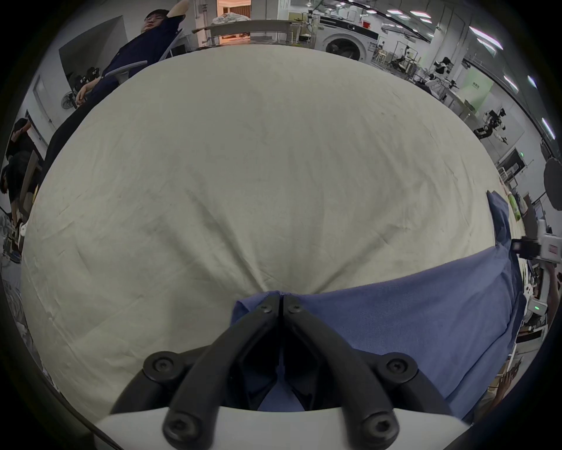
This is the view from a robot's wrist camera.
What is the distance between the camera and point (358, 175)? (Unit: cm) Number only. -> 13.5
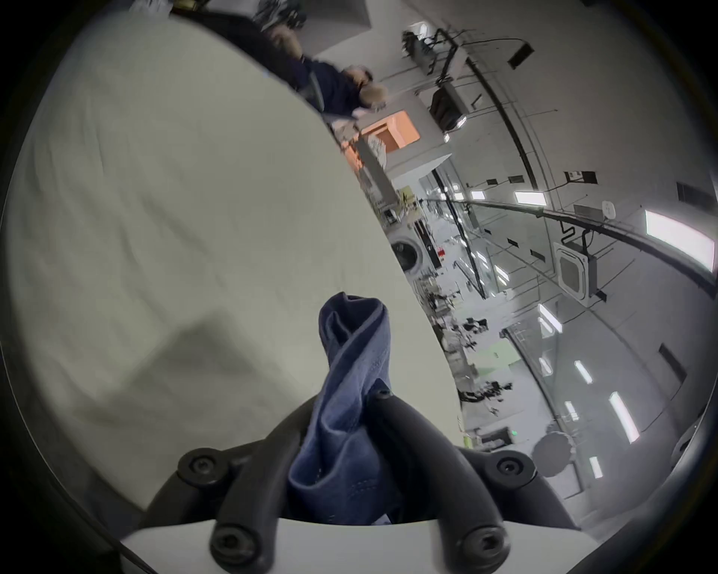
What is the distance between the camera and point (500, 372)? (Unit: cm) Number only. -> 435.4
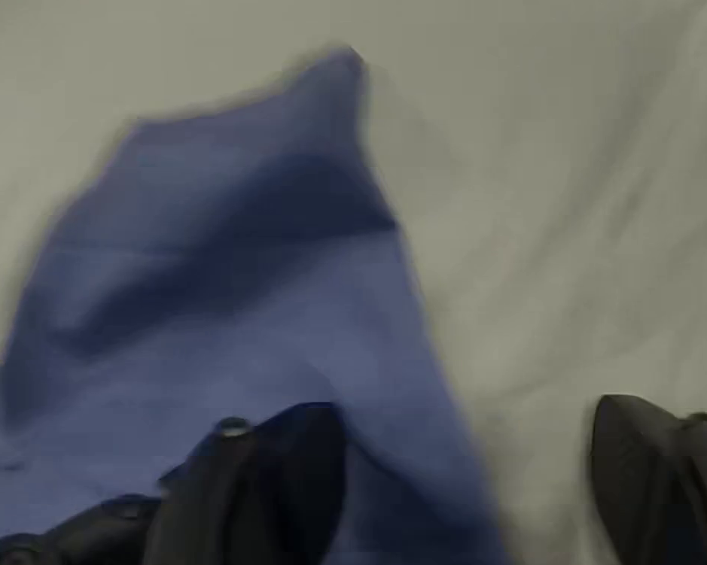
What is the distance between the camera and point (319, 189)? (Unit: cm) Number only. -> 15.1
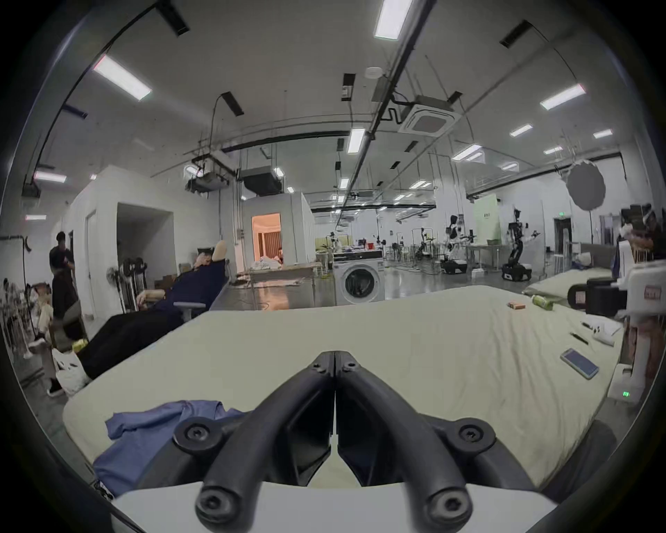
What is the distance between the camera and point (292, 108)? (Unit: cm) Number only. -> 468.0
